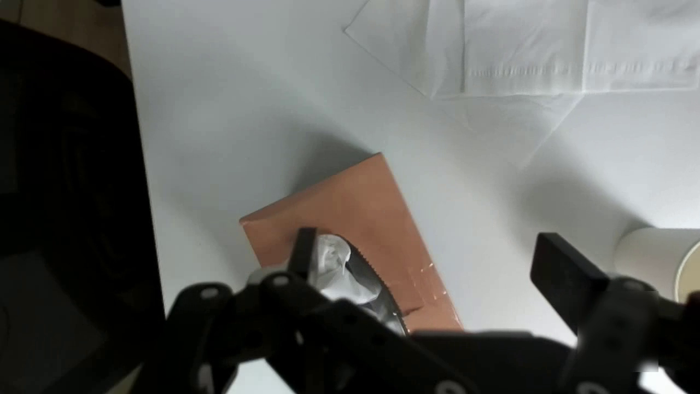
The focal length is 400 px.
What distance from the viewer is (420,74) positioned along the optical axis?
388 millimetres

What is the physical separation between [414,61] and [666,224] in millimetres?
280

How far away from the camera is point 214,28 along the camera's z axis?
41.2 centimetres

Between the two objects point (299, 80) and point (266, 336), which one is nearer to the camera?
point (266, 336)

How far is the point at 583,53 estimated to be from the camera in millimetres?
367

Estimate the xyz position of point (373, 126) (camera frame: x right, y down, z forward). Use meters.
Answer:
(0.021, -0.072, 0.398)

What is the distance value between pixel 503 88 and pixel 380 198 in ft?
0.628

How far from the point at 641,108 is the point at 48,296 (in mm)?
659

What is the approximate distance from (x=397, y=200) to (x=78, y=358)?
17.58 inches

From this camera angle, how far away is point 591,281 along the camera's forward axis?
12.5 centimetres

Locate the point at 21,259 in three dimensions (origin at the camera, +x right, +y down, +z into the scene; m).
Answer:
(-0.378, 0.069, 0.458)

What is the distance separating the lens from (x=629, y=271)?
0.344 m

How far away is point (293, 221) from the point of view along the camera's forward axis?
11.08 inches

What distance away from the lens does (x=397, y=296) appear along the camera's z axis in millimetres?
279

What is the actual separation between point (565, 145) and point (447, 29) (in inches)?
6.16

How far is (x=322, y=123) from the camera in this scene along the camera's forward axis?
0.404 meters

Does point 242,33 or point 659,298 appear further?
point 242,33

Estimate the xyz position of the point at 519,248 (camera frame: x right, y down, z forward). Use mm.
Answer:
(161, 48, 388)

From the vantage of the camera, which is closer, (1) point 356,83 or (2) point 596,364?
(2) point 596,364

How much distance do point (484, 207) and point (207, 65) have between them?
31.6 cm

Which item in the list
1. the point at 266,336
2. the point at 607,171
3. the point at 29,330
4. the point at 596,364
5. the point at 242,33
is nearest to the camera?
the point at 596,364

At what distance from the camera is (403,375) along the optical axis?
0.073 metres

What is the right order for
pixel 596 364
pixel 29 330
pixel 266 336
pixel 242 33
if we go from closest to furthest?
pixel 596 364 → pixel 266 336 → pixel 242 33 → pixel 29 330
